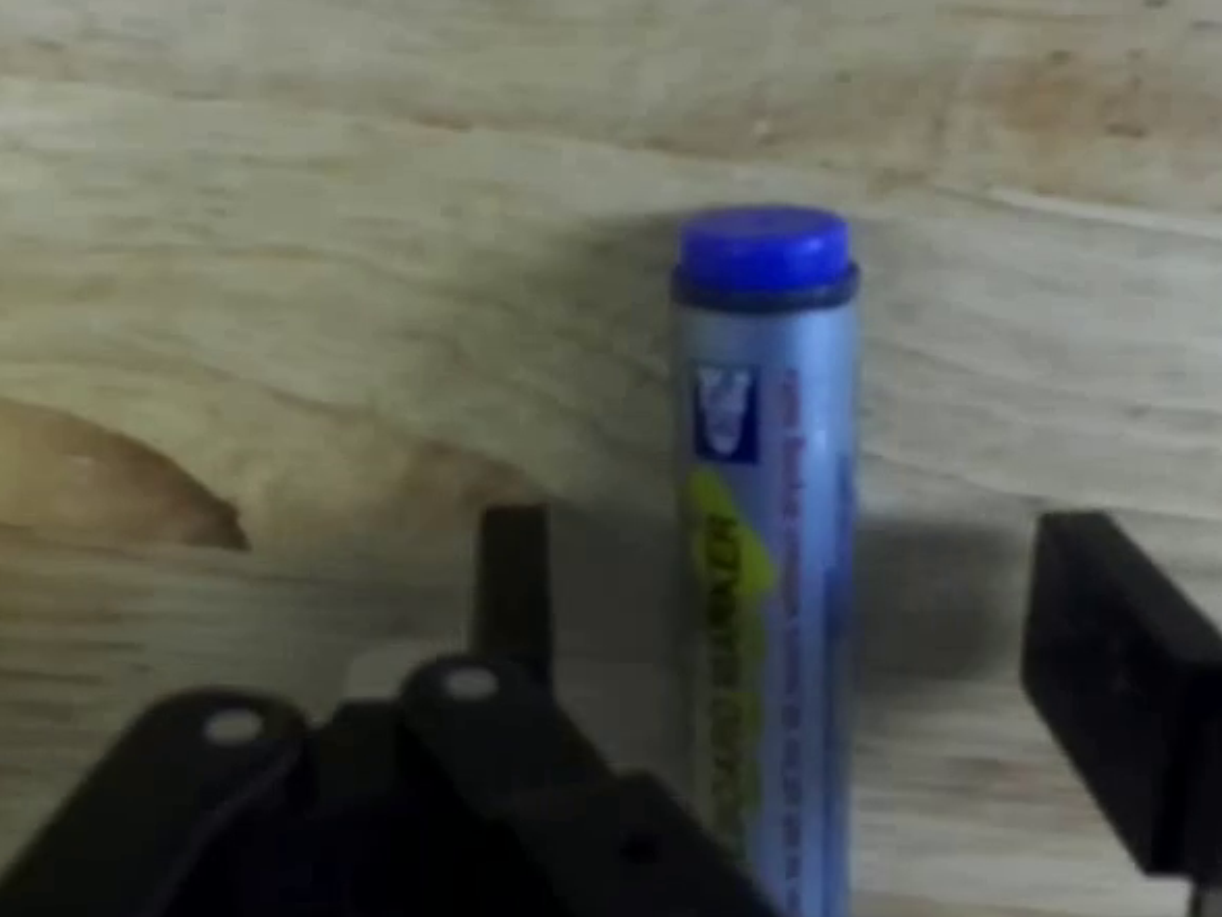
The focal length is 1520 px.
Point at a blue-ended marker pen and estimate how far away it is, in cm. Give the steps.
Location: (763, 254)
Edges: (686, 567), (851, 567)
Span in the image = 851 − 686 = 165 px
True span ≈ 1.7 cm
Depth = focal length × true span / span in the image = 1520 × 1.7 / 165 = 15.7 cm
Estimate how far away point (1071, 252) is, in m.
0.16
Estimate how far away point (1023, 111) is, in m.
0.16
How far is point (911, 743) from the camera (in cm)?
18.1
